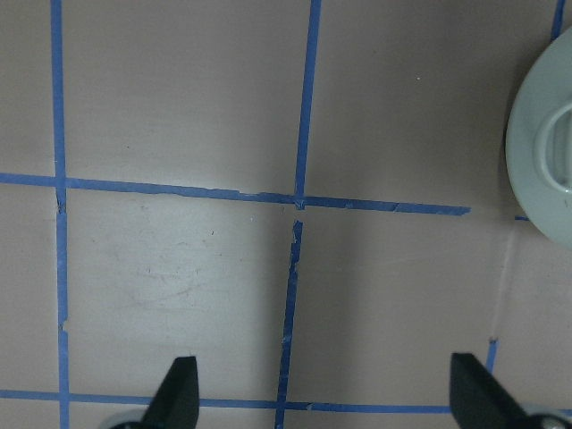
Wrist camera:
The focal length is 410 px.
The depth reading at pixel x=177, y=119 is 40.8 centimeters.
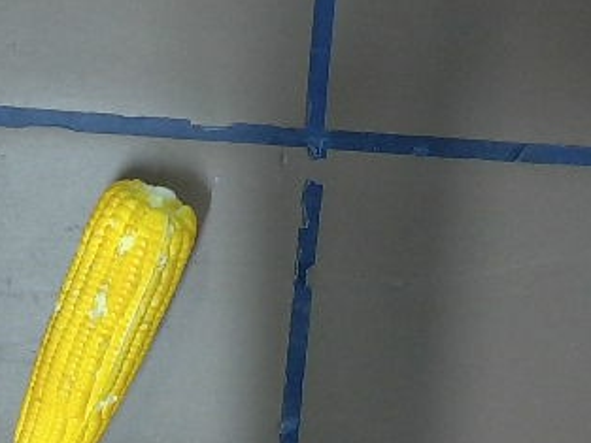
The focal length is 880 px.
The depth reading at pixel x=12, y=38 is 41.4 centimeters.
